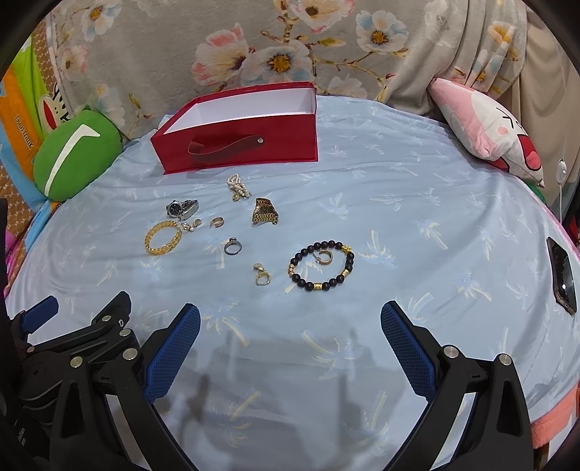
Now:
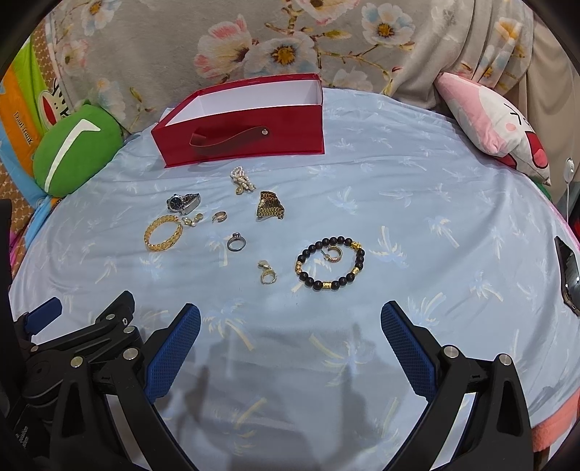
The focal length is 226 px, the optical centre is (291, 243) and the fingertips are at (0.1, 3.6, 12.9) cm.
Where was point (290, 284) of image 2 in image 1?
[283, 285]
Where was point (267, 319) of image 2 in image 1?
[262, 317]
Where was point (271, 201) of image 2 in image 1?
[266, 207]
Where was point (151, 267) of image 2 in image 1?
[151, 269]
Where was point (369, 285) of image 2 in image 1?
[359, 286]
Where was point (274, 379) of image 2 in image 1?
[268, 373]
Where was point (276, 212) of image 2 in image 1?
[270, 217]
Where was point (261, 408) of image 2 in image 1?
[256, 401]
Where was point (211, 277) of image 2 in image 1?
[208, 278]
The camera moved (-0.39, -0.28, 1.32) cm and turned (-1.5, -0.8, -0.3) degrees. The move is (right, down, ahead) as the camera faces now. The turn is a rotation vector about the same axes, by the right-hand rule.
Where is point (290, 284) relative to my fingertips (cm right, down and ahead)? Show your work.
In image 1: (283, 285)
Lens distortion: small
Without the rotation = (283, 285) rotated by (1.5, 0.8, 0.3) degrees = (286, 279)
Parallax in y = 279 - 284 = -5 px, too small to triangulate
Depth by eye ≈ 20.1 cm
Right of the camera = (x - centre x) * depth / focal length = (290 - 291) * 20.1 / 226 = -0.1 cm
Down from the camera = (y - centre y) * depth / focal length = (284 - 243) * 20.1 / 226 = 3.6 cm
Offset = (right, down, depth) - fingertips = (-0.1, 3.6, 20.1) - (0.1, 3.6, 12.9) = (-0.2, 0.0, 7.2) cm
Between the fingers? no
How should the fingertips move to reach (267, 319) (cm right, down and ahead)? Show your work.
In image 1: (262, 317)
Lens distortion: small
Without the rotation = (262, 317) rotated by (1.5, 0.8, 0.3) degrees = (265, 310)
Parallax in y = 310 - 319 = -9 px, too small to triangulate
Depth by eye ≈ 18.0 cm
Right of the camera ≈ -2.0 cm
Down from the camera ≈ 6.3 cm
Offset = (right, down, depth) - fingertips = (-2.0, 6.3, 18.0) - (0.1, 3.6, 12.9) = (-2.1, 2.7, 5.1) cm
Between the fingers? no
